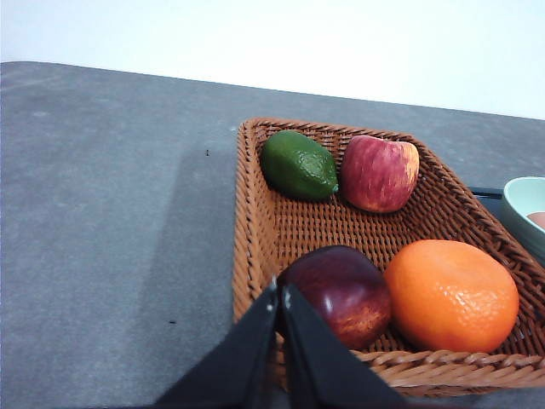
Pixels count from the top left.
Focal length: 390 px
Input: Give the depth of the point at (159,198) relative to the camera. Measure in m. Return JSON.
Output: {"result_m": 0.365}
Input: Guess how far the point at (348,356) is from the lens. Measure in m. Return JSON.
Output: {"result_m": 0.083}
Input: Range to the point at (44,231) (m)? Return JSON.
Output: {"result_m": 0.305}
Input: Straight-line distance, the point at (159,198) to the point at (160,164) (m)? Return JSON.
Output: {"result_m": 0.068}
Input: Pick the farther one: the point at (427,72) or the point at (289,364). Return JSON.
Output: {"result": "point at (427,72)"}
